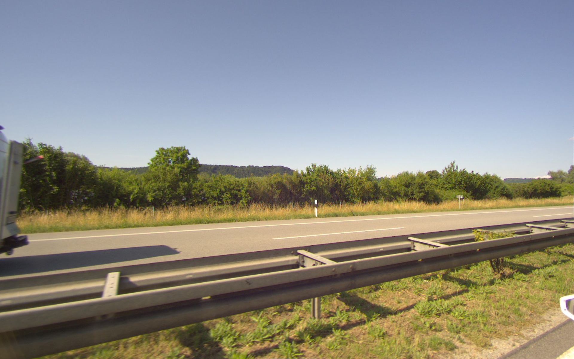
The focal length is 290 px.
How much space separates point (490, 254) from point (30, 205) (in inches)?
302

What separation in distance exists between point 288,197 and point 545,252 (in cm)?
2286

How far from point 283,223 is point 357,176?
2137 cm

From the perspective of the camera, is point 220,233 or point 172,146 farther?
point 172,146

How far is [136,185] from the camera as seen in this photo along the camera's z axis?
618 cm

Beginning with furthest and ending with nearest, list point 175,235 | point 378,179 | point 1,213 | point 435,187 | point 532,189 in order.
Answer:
point 532,189 > point 435,187 > point 378,179 > point 175,235 > point 1,213

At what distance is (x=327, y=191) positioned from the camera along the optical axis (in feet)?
106

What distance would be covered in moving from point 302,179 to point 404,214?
42.9ft

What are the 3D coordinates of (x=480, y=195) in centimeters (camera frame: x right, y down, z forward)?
(3063, 211, 4701)

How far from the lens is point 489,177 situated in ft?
155

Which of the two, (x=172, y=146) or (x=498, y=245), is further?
(x=172, y=146)

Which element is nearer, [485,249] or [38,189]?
[485,249]

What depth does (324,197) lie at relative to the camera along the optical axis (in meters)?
30.6

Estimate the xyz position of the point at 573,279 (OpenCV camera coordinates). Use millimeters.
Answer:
(4485, 1479, 4649)

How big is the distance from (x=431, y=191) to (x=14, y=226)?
37.7 metres

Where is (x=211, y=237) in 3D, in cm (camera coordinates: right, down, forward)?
(-231, 161, 874)

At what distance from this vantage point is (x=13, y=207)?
16.4 feet

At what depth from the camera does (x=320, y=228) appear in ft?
36.2

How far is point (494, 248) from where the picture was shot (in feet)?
14.8

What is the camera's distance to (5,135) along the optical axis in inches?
200

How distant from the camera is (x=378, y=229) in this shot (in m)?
10.5

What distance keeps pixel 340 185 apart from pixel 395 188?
8.61 metres

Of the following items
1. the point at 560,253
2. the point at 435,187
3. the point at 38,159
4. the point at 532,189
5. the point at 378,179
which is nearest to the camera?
the point at 38,159
